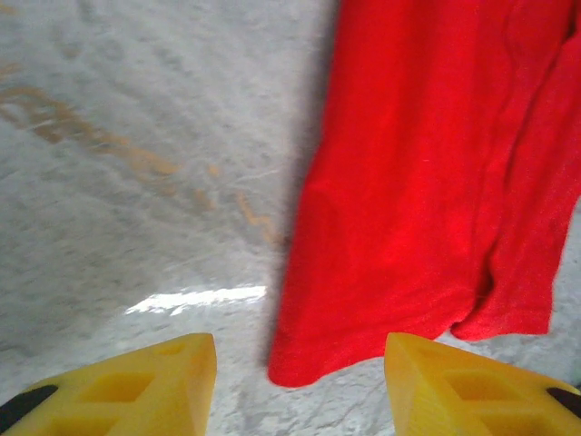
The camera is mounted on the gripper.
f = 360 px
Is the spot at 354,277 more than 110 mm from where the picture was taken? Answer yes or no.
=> yes
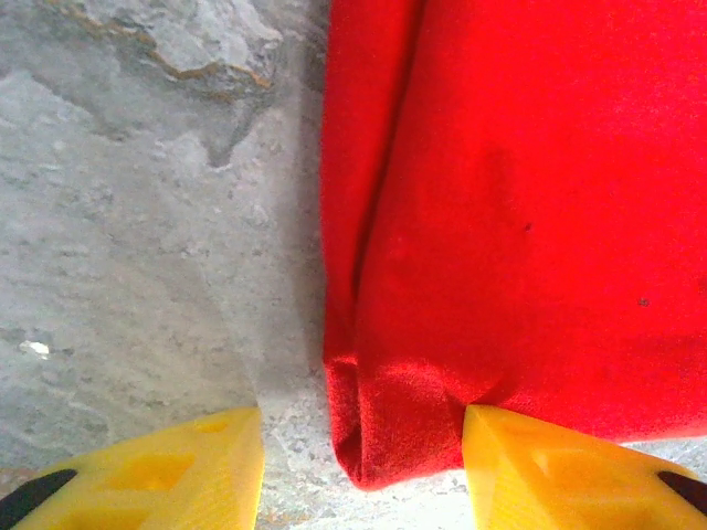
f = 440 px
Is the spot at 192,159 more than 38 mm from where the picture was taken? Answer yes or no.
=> yes
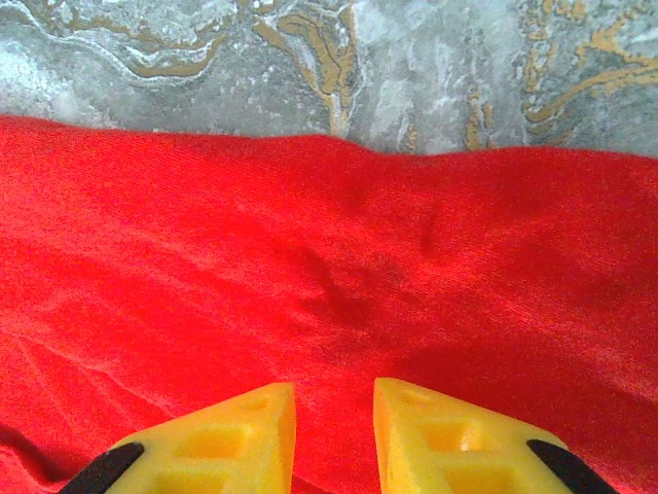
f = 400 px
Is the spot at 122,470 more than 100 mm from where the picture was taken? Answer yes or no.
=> no
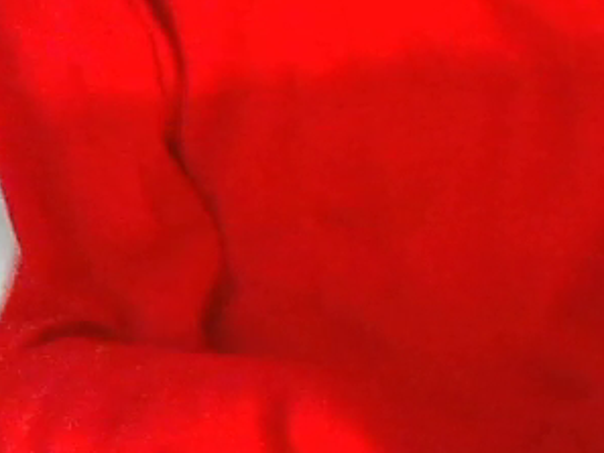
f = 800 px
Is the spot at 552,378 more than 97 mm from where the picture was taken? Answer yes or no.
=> yes
